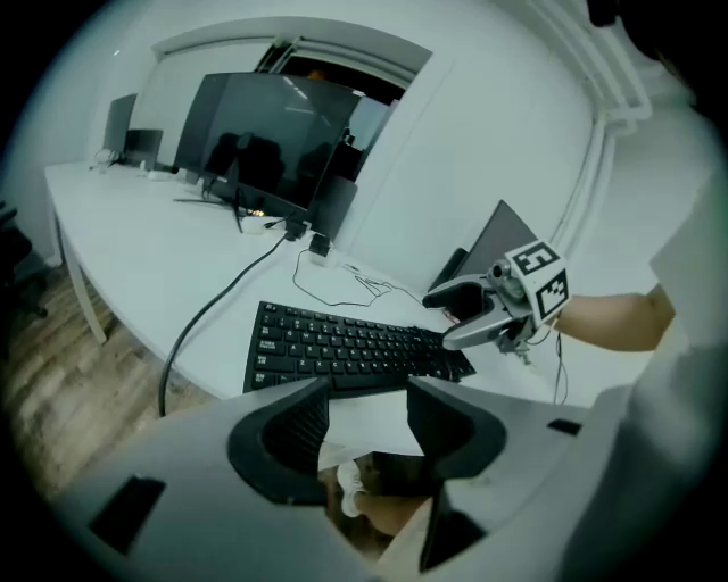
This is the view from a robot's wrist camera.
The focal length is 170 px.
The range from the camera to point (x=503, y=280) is 7.7 inches.
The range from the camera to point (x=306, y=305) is 12.1 inches.
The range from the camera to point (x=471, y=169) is 23.0 inches.
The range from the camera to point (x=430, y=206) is 26.2 inches.
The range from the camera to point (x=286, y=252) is 16.9 inches.
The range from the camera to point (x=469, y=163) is 22.6 inches.
